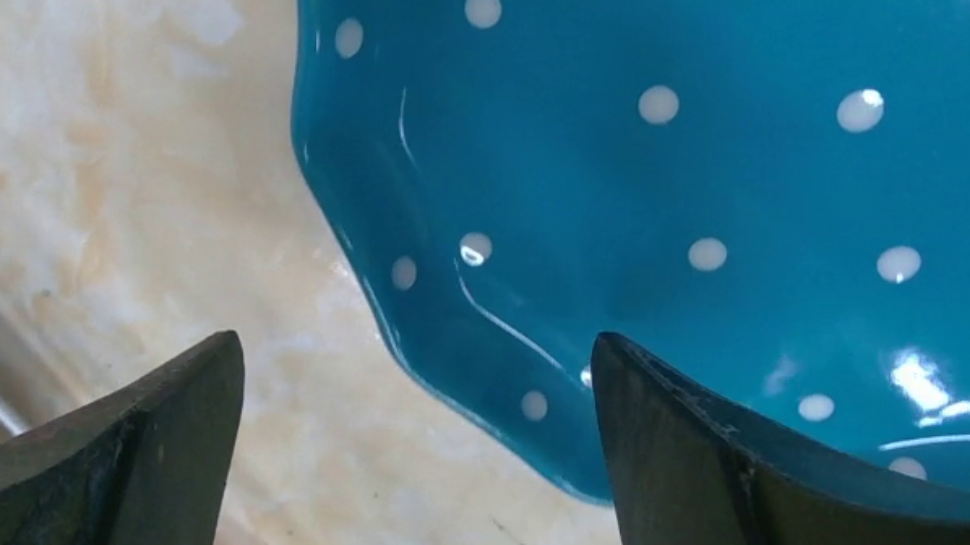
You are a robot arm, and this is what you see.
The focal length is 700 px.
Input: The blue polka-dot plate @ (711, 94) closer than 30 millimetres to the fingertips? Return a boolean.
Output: false
